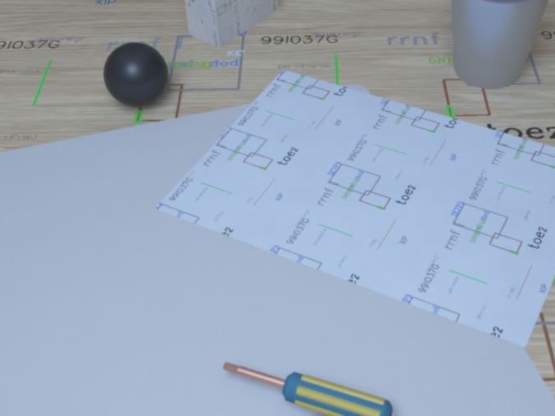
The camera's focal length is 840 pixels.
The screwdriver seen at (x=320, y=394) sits 51 cm from the camera.
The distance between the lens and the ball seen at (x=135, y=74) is 72 cm.
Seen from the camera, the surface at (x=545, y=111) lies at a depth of 73 cm.
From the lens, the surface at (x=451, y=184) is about 67 cm away.
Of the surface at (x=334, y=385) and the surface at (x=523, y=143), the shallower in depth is the surface at (x=334, y=385).
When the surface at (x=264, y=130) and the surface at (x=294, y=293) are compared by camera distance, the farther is the surface at (x=264, y=130).
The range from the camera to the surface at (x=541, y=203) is 65 cm.
